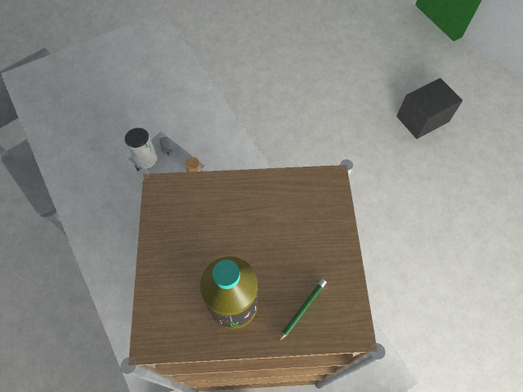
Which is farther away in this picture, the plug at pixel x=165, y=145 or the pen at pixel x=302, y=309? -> My answer is the plug.
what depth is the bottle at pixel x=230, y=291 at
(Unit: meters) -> Around 0.50 m.
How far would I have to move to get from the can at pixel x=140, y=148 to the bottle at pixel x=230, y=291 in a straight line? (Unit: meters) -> Estimated: 0.79 m.
